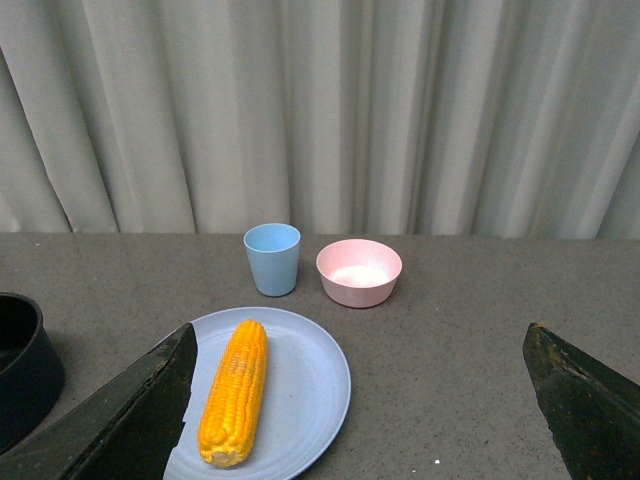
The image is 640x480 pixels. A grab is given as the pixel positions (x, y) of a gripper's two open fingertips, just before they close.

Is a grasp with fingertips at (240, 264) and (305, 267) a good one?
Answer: Yes

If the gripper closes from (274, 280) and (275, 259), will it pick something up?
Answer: Yes

